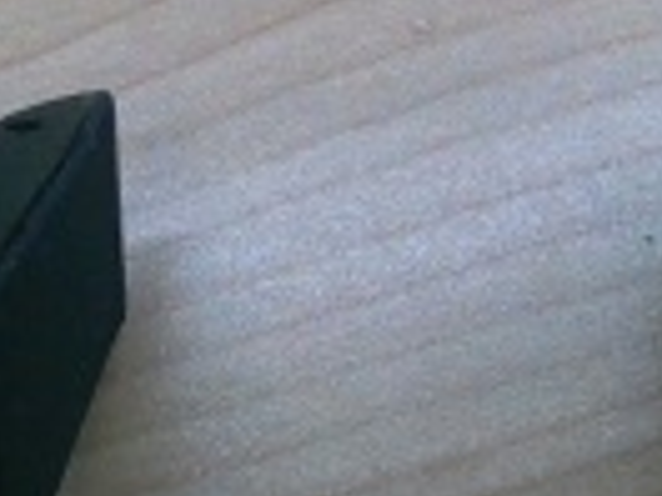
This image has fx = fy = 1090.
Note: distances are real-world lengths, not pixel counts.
- dist the point at (x=147, y=87) to the point at (x=373, y=87): 2.5 cm
- estimated 3D distance, the point at (x=243, y=388) to the point at (x=273, y=197): 2.0 cm
- sensor-to-point at (x=147, y=87) distance: 12.1 cm
- farther from lens, the point at (x=22, y=278) or the point at (x=373, y=87): The point at (x=373, y=87)
- the point at (x=273, y=197) camera depth: 11.6 cm
